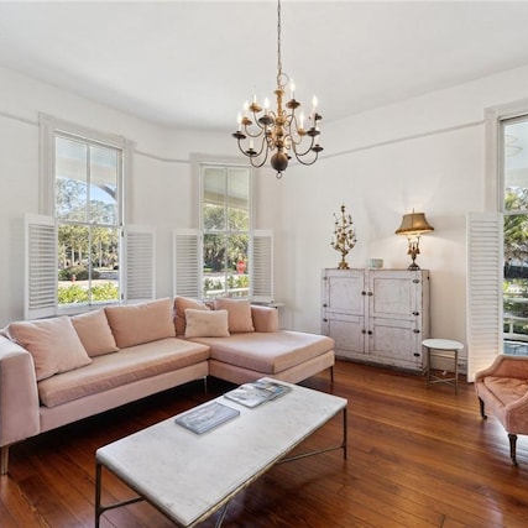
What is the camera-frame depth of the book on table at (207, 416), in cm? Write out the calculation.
Edge pixels: (175, 422), (240, 411)
Actual span across the line of sight ~ 38.2 cm
Apparent span = sqrt((240 - 175)**2 + (422 - 411)**2) = 66 px
Focal length ~ 350 px
Distance = focal length * actual span / apparent span = 350 * 38.2 / 66 = 202.6 cm
